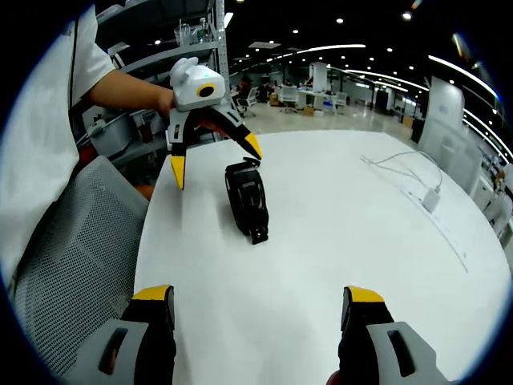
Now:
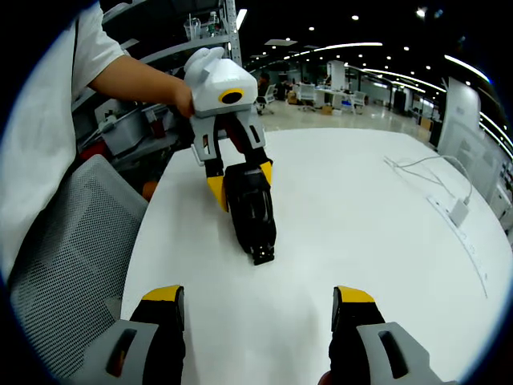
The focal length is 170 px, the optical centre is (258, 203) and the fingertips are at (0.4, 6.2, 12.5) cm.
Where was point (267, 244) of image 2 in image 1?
[262, 227]
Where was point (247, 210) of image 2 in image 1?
[246, 199]
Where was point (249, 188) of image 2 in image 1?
[247, 182]
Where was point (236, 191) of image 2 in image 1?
[236, 184]
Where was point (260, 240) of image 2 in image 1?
[256, 223]
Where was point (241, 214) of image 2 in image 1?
[241, 203]
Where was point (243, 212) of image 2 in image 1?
[242, 201]
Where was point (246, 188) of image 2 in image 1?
[245, 182]
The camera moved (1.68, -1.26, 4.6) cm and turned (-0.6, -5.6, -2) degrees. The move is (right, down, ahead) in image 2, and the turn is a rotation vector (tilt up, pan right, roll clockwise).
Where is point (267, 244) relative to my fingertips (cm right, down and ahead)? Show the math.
In image 1: (262, 227)
Lens distortion: small
Corrected for the turn = (262, 227) rotated by (0.6, 5.6, 2) degrees = (278, 226)
Shift in y = 226 - 244 = -18 px
Pixels from centre = 226 - 203 = 23 px
Depth = (focal length * move down - pixels from centre * move ahead) / shift = (170 * (-1.26) - 23 * 4.6) / (-18) = (-214.2 - 105.8) / (-18) = -320 / (-18) = 17.8 cm
Right of the camera = (x - centre x) * depth / focal length = (267 - 258) * 17.8 / 170 = 0.9 cm
Down from the camera = (y - centre y) * depth / focal length = (244 - 203) * 17.8 / 170 = 4.3 cm
From the fingertips = (right, down, depth) - fingertips = (0.9, 4.3, 17.8) - (0.4, 6.2, 12.5) = (0.5, -1.9, 5.3) cm
Between the fingers? no
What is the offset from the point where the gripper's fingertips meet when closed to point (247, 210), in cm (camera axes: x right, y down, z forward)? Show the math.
In image 1: (246, 199)
Lens distortion: small
Corrected for the turn = (246, 199) rotated by (0.6, 5.6, 2) degrees = (263, 197)
Shift in x = 263 - 247 = 16 px
Pixels from centre = 263 - 258 = 5 px
Depth = (focal length * move right - pixels from centre * move ahead) / shift = (170 * 1.68 - 5 * 4.6) / 16 = (285.6 - 23) / 16 = 262.6 / 16 = 16.4 cm
Right of the camera = (x - centre x) * depth / focal length = (247 - 258) * 16.4 / 170 = -1.1 cm
Down from the camera = (y - centre y) * depth / focal length = (210 - 203) * 16.4 / 170 = 0.7 cm
From the fingertips = (right, down, depth) - fingertips = (-1.1, 0.7, 16.4) - (0.4, 6.2, 12.5) = (-1.5, -5.5, 3.9) cm
Between the fingers? no
